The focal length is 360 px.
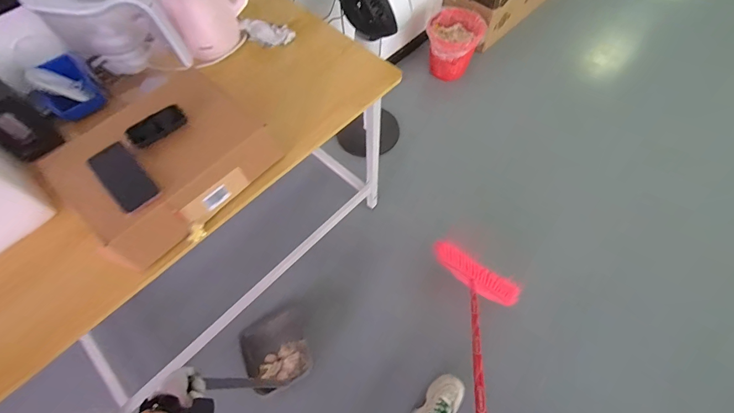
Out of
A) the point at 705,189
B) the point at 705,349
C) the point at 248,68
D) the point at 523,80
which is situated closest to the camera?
the point at 248,68

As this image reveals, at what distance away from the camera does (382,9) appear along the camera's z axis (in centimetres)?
112.5

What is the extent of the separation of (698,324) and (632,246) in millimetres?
400

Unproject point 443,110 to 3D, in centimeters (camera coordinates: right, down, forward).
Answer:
(45.8, -57.8, 213.5)

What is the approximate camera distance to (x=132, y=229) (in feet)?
2.108

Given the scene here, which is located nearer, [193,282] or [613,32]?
[193,282]

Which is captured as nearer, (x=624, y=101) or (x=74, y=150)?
(x=74, y=150)

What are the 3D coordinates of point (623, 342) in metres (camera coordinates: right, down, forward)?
(1.108, 0.587, 1.542)

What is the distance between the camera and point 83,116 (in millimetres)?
858

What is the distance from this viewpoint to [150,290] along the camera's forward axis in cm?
144.0

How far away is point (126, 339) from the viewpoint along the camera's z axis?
1390 millimetres

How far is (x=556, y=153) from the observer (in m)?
1.983

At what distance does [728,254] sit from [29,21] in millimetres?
2341

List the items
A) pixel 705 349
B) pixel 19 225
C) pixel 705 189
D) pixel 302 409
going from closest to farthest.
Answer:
pixel 19 225 → pixel 302 409 → pixel 705 349 → pixel 705 189

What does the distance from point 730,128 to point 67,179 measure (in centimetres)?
227.3

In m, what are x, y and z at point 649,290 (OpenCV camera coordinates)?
(1.243, 0.368, 1.568)

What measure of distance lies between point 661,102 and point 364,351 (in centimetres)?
180.2

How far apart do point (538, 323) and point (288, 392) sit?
1.333 metres

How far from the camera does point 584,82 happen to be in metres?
1.967

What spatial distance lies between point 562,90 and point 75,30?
2151 mm

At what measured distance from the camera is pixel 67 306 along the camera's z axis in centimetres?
67.3

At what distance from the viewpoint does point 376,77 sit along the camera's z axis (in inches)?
34.97

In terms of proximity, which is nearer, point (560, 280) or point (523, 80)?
point (560, 280)
